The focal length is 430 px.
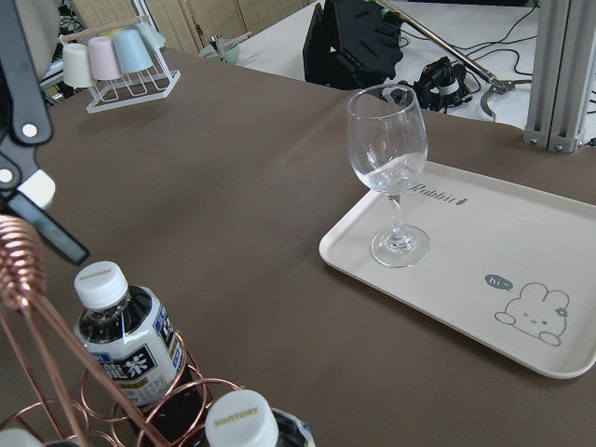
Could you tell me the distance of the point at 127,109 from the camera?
1.071 metres

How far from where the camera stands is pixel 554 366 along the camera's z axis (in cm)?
37.9

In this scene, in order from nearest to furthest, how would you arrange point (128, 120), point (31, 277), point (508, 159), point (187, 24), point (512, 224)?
point (31, 277) → point (512, 224) → point (508, 159) → point (128, 120) → point (187, 24)

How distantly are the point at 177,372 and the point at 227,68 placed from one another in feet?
2.993

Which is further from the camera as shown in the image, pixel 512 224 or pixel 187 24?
pixel 187 24

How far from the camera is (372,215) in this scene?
0.577 meters

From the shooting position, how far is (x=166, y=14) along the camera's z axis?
5.714 feet

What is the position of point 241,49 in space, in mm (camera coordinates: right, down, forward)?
(-198, -594, 1483)

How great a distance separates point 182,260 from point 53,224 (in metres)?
0.433

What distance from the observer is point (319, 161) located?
2.295 feet

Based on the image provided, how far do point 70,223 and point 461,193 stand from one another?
64.3 centimetres

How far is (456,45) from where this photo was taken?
1114 mm

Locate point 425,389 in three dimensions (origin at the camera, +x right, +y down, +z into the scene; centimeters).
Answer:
(11.6, 15.4, 39.6)

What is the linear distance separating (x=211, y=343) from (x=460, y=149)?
438 mm

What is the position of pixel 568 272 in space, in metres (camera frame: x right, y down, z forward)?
(0.277, 0.052, 0.442)

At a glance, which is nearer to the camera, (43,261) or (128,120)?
(43,261)

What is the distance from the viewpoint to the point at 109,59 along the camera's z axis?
1001mm

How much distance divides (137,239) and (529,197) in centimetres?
55.6

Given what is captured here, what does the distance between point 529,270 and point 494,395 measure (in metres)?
0.147

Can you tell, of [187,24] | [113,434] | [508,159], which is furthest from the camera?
[187,24]

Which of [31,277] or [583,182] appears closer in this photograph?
[31,277]

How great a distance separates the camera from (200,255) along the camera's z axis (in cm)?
60.7

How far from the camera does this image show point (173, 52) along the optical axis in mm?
1309
